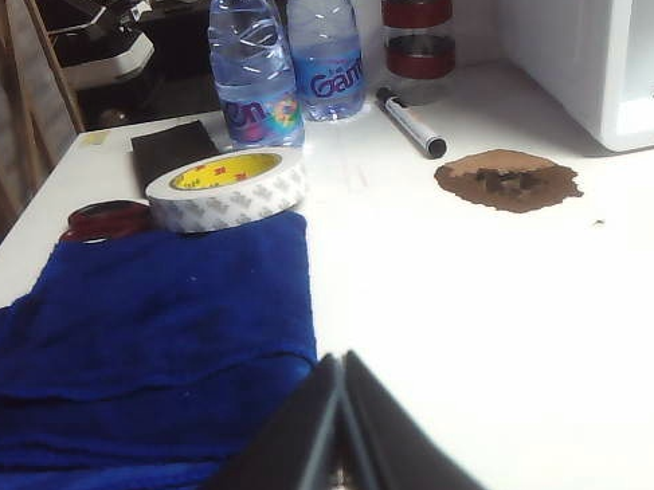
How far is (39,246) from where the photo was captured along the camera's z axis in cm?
48.7

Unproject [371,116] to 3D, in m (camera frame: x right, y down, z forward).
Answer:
(0.043, -0.126, 0.590)

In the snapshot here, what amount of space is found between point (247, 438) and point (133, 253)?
18.9 centimetres

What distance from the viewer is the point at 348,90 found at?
0.576 m

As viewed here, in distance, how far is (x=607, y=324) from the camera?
12.42 inches

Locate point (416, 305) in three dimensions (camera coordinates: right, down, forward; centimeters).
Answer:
(5.2, 3.5, 35.2)

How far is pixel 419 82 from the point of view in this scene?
59.2 centimetres

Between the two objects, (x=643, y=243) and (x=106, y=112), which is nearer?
(x=643, y=243)

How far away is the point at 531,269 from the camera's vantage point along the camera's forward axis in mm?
360

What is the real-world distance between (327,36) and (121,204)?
0.232 m

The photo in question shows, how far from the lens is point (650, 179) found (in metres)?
0.416

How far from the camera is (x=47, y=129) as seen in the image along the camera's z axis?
2047mm

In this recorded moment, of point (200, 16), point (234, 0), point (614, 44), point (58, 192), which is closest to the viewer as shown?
point (614, 44)

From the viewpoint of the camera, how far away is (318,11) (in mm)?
531

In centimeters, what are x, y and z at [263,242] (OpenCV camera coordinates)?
(-4.2, -0.2, 40.2)

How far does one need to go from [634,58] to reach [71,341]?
0.428 meters

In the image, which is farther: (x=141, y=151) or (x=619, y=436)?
(x=141, y=151)

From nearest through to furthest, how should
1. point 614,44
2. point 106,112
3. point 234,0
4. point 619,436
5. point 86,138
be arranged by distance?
point 619,436, point 614,44, point 234,0, point 86,138, point 106,112

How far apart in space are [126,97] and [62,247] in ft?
7.589

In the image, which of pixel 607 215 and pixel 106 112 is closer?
pixel 607 215

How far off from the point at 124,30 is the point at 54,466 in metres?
2.685

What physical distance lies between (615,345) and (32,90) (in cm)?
207.8

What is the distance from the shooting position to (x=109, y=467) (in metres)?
0.293
